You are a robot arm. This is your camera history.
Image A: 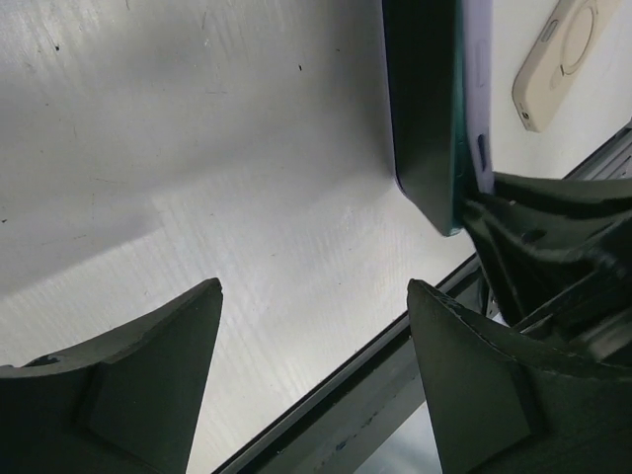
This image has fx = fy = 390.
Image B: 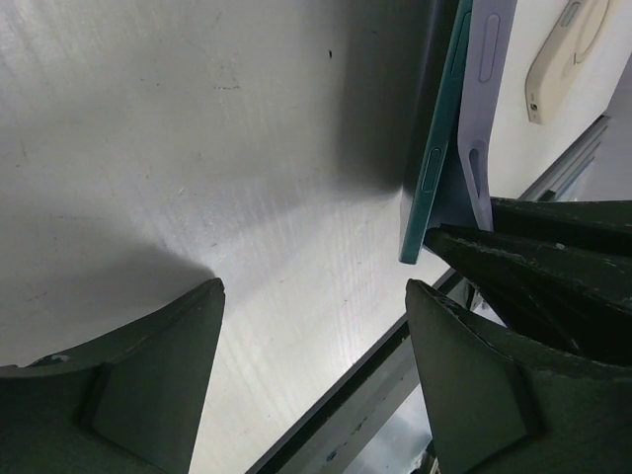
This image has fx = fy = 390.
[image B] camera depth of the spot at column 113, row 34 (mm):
88
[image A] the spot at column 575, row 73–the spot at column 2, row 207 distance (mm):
417
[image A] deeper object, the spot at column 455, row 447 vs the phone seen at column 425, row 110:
phone seen at column 425, row 110
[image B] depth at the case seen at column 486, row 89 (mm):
115
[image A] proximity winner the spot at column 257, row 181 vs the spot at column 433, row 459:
spot at column 257, row 181
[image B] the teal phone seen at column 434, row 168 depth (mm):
136
